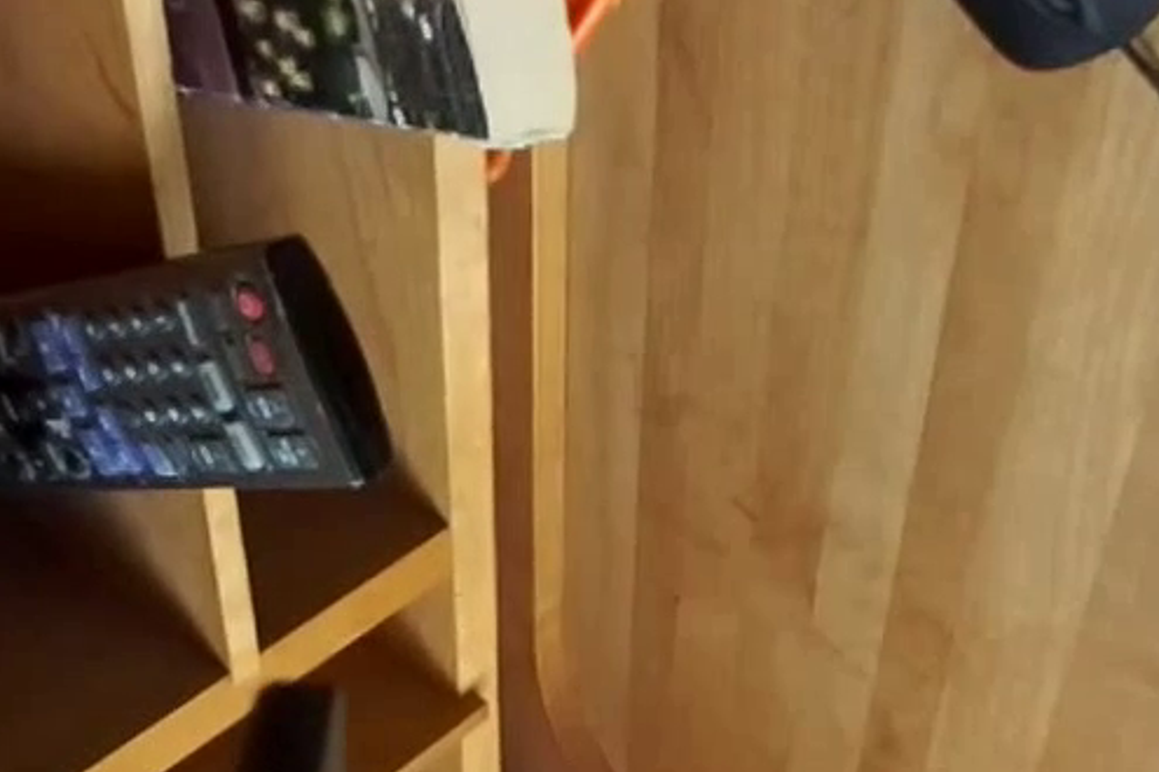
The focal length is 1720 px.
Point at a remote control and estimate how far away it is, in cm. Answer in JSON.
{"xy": [162, 375], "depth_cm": 36.3}
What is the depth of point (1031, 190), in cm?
50.2
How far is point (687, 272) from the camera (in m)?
0.62
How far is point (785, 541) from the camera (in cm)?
66.1
